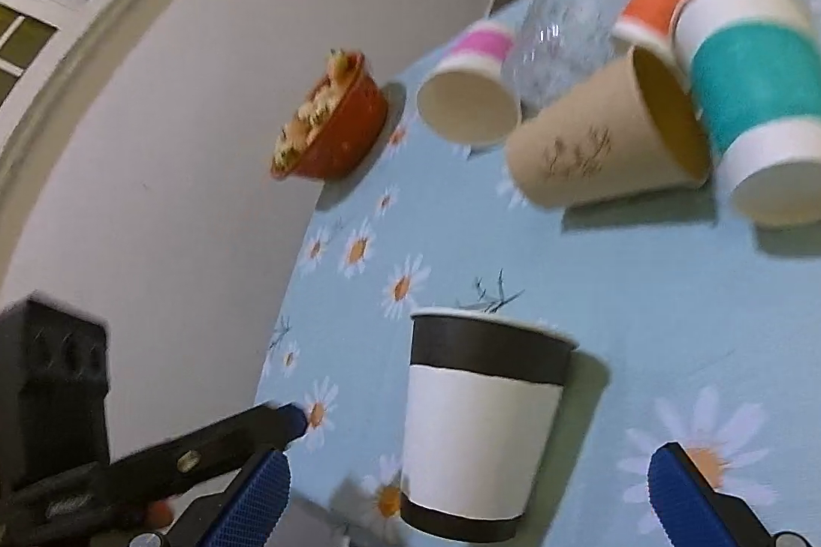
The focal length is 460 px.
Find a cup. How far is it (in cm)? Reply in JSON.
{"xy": [485, 377], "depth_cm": 17.0}
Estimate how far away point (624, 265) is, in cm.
21.2
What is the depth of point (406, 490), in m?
0.19
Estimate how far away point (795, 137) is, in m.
0.11
